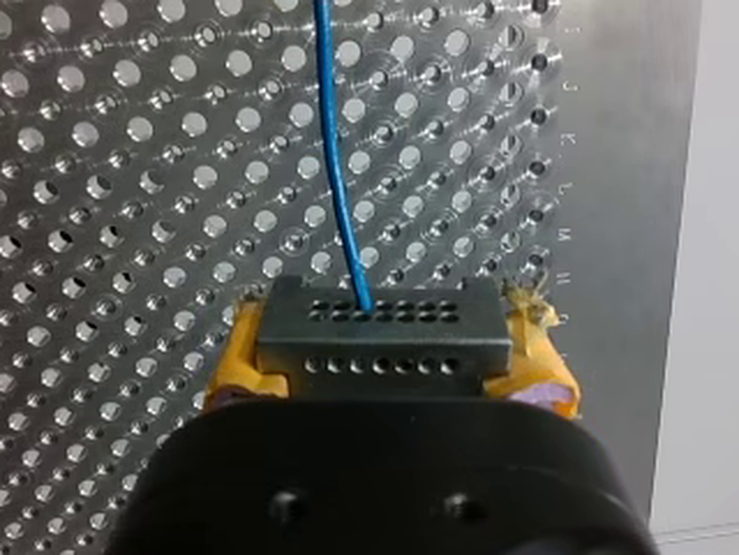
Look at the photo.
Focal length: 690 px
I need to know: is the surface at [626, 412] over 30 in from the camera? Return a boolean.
False
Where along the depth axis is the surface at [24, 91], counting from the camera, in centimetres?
Approx. 25.5 cm.
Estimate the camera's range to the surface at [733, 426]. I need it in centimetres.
Approx. 117.3 cm.
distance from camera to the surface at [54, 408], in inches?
Approx. 12.4 in.
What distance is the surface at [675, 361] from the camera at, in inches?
Approx. 44.1 in.
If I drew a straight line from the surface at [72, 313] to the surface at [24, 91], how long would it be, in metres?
Approx. 0.093 m.
